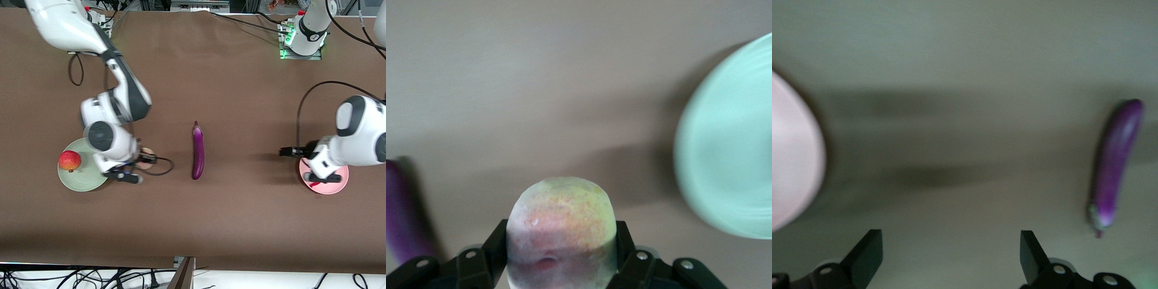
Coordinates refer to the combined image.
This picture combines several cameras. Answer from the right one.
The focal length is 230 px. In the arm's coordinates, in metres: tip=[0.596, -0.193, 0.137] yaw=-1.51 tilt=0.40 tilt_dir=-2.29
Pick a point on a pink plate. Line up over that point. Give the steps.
Pink plate: at (793, 157)
Spot straight below the gripper: (925, 157)
Gap right in the image ≈ -0.136 m
Gap up in the image ≈ 0.024 m
Image right, in the arm's axes = (cos(yaw), sin(yaw)) = (cos(-1.51), sin(-1.51)) = (0.061, -0.998)
Image up, in the arm's axes = (-sin(yaw), cos(yaw)) = (0.998, 0.061)
Move = gap right × image right + gap up × image up = -0.136 × (0.061, -0.998) + 0.024 × (0.998, 0.061) = (0.016, 0.137) m
Target = tip + move = (0.596, -0.193) + (0.016, 0.137) = (0.612, -0.056) m
Distance to move = √(0.016² + 0.137²) = 0.138 m
Lined up before the move (within 0.02 m)? 0.138 ≥ 0.02, so no
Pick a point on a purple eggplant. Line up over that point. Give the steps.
Purple eggplant: at (1114, 162)
Spot straight below the gripper: (925, 157)
Gap right in the image ≈ 0.283 m
Gap up in the image ≈ -0.038 m
Image right, in the arm's axes = (cos(yaw), sin(yaw)) = (cos(-1.51), sin(-1.51)) = (0.061, -0.998)
Image up, in the arm's axes = (-sin(yaw), cos(yaw)) = (0.998, 0.061)
Move = gap right × image right + gap up × image up = 0.283 × (0.061, -0.998) + (-0.038) × (0.998, 0.061) = (-0.021, -0.285) m
Target = tip + move = (0.596, -0.193) + (-0.021, -0.285) = (0.575, -0.478) m
Distance to move = √((-0.021)² + (-0.285)²) = 0.286 m
Lined up before the move (within 0.02 m)? 0.286 ≥ 0.02, so no
